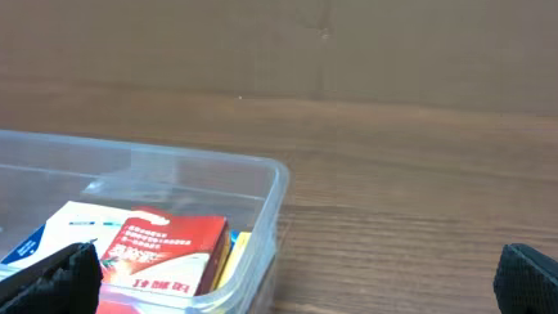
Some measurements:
Does the TCP fall short of the container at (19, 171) after 16 cm along its heading? Answer in JSON.
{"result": true}
What's the lateral misalignment of the container relative to the jaws? (in cm) Answer in JSON. Positive means right.
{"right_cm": -23.9}
